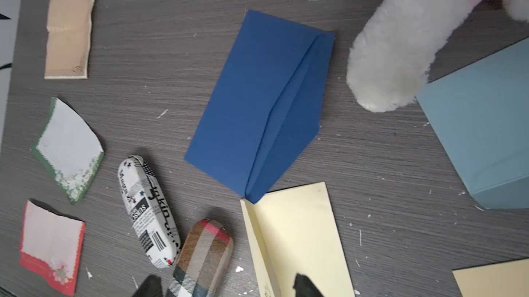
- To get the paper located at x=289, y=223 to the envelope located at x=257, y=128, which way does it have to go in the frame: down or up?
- up
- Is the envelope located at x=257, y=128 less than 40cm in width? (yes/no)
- yes
